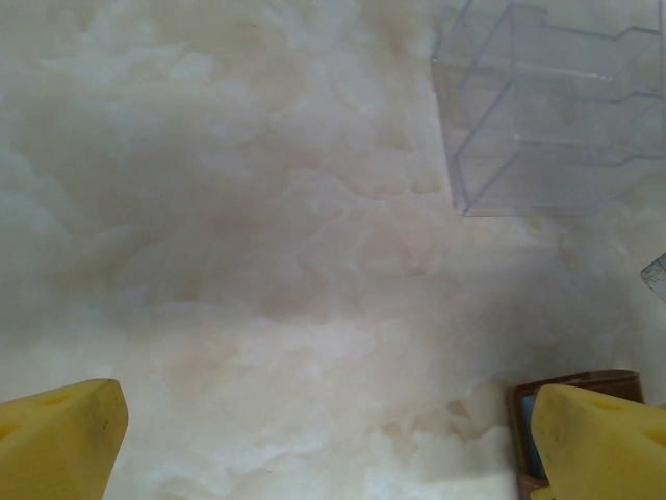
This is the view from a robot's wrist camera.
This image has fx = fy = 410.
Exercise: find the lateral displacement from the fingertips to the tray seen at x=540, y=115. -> 133mm right
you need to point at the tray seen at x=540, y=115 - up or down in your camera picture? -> up
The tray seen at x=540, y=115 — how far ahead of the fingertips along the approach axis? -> 201mm
